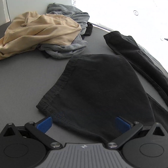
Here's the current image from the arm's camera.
In this image, the depth of the grey table at pixel <13, 84> is roughly 22.8 centimeters.
Checking the beige garment at pixel <39, 32> against the spot at pixel <46, 104>, the one with less depth is the spot at pixel <46, 104>.
The z-distance from the camera to the spot at pixel <123, 43> is 35.5 centimeters.
Measured from the camera, the farther of the spot at pixel <3, 115> and the spot at pixel <62, 39> is the spot at pixel <62, 39>.
Along the camera's viewing axis, the spot at pixel <72, 34> is 31.2 centimeters out.
The spot at pixel <73, 48> appears at a camera distance of 30.5 centimeters.
The camera is separated from the spot at pixel <50, 49> by 29.3 centimeters.
